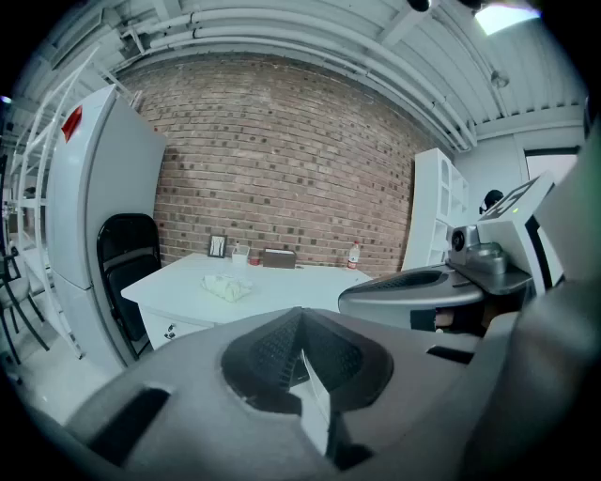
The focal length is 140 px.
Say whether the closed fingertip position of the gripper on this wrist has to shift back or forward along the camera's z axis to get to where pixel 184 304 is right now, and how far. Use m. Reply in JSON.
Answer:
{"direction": "forward", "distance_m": 0.233}

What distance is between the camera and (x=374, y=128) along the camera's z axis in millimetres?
1006

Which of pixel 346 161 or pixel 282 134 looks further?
pixel 346 161

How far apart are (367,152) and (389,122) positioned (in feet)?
1.78

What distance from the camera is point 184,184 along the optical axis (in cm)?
75.1

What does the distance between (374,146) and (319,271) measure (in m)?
1.16

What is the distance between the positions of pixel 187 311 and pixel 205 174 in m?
0.84

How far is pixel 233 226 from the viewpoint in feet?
2.87

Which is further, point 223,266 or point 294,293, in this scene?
point 223,266

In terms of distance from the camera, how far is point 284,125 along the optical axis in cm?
84.1

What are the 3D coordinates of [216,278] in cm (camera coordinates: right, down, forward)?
(-29.5, 13.9, 44.4)

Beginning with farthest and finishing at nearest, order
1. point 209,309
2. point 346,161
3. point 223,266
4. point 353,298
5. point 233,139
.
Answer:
point 346,161, point 233,139, point 223,266, point 209,309, point 353,298

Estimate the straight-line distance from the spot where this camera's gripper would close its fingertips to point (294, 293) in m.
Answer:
0.49

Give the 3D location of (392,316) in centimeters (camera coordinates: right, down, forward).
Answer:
(5.9, 5.0, 7.5)

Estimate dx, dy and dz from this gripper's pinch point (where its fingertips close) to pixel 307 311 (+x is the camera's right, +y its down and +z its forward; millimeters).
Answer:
(-3, 1, -11)

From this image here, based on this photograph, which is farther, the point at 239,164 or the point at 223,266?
the point at 239,164

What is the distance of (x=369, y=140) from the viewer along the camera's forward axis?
39.80 inches

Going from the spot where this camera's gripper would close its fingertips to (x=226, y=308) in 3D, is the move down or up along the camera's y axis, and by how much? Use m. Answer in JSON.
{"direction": "down", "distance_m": 0.165}

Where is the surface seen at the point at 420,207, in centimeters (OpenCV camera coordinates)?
(110.7, -29.5, 107.3)

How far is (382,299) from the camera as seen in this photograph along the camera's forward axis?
83 millimetres

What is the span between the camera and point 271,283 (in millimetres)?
633

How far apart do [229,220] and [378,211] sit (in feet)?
3.84

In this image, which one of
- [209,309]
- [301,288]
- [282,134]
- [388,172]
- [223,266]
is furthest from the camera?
[388,172]

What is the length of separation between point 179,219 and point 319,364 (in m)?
1.10

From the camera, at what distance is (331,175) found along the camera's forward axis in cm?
97.8

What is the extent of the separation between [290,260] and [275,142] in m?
0.80

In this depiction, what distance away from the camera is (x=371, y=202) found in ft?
3.58
